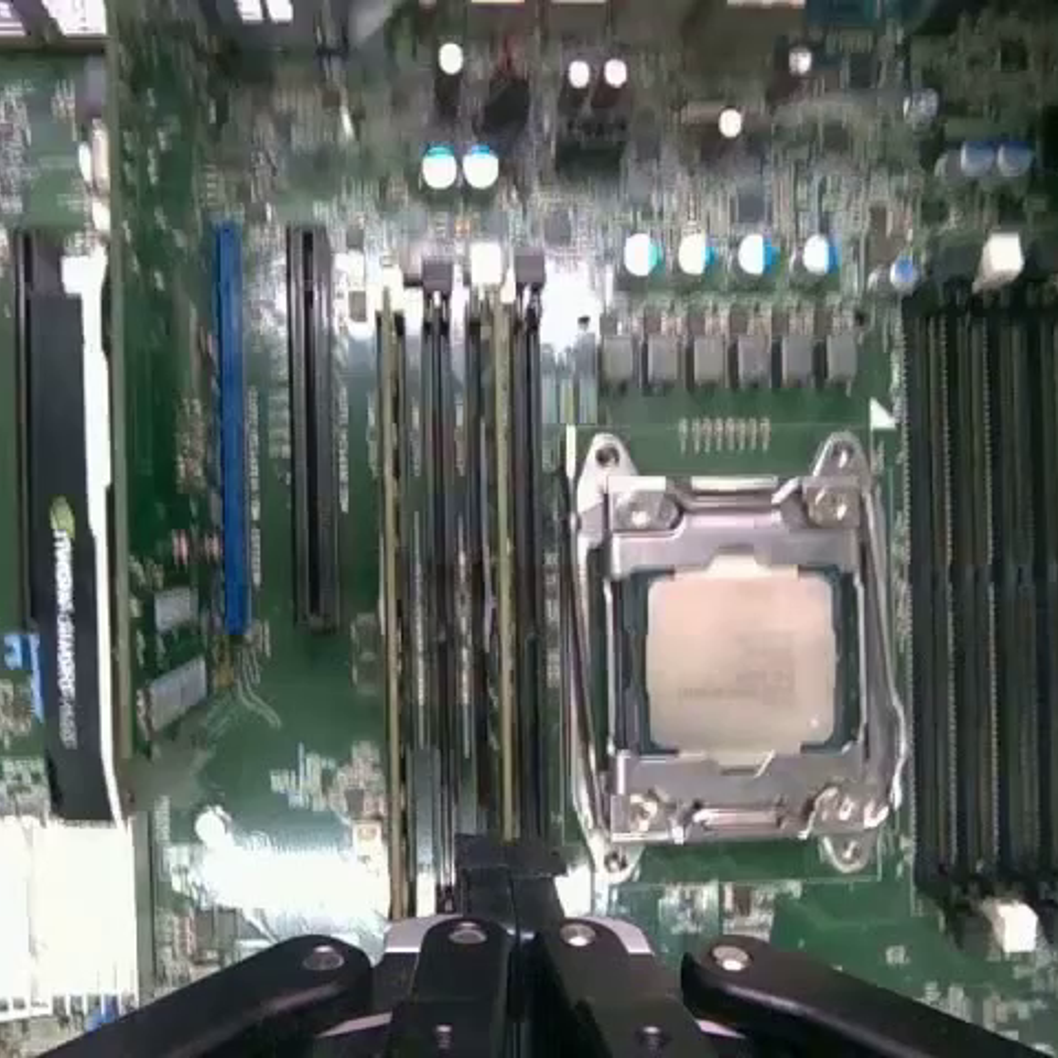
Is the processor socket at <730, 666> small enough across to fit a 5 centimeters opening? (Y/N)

N

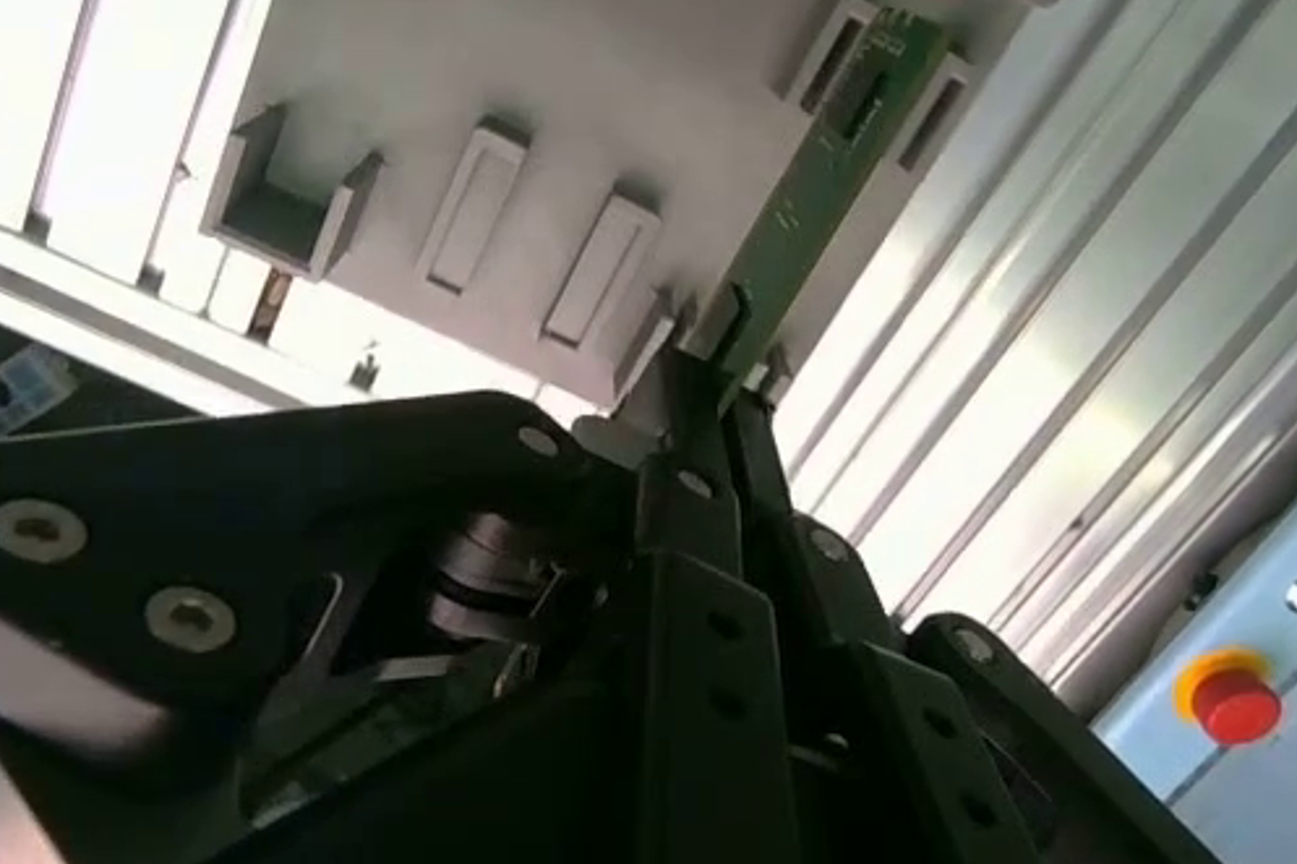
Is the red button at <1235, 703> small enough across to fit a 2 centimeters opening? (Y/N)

N

